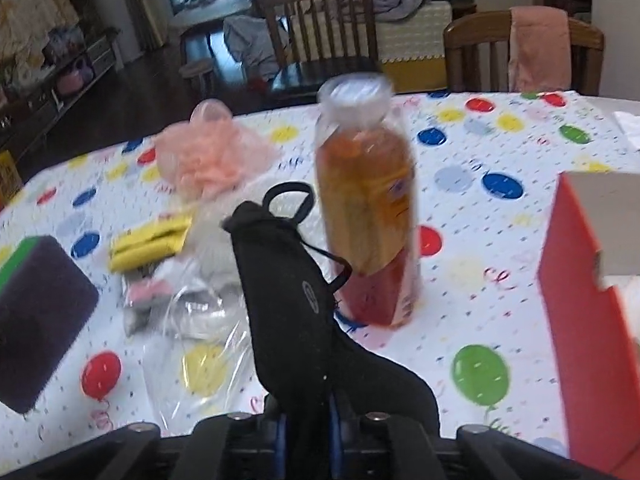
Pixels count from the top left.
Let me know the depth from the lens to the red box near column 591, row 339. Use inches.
I'd say 9.1 in.
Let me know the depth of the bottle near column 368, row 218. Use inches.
I'd say 11.0 in.
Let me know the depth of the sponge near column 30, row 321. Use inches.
I'd say 9.6 in.
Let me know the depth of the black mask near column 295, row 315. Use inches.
I'd say 4.9 in.
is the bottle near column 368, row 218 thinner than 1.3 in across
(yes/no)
no
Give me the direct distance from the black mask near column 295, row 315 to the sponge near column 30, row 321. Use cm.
Close to 20.9 cm.
